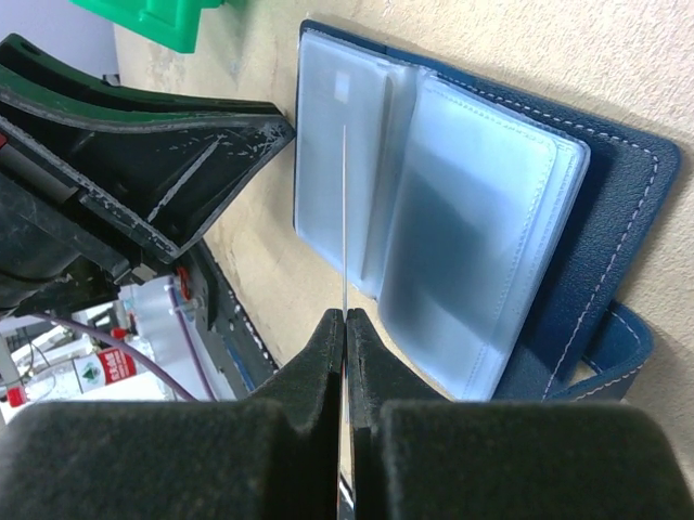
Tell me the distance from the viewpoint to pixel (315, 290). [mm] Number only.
266
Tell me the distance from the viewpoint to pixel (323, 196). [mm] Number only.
211
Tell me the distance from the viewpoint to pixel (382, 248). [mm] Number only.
188
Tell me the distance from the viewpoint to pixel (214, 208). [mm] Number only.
225
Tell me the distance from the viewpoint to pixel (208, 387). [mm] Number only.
530
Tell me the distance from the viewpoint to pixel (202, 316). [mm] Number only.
461
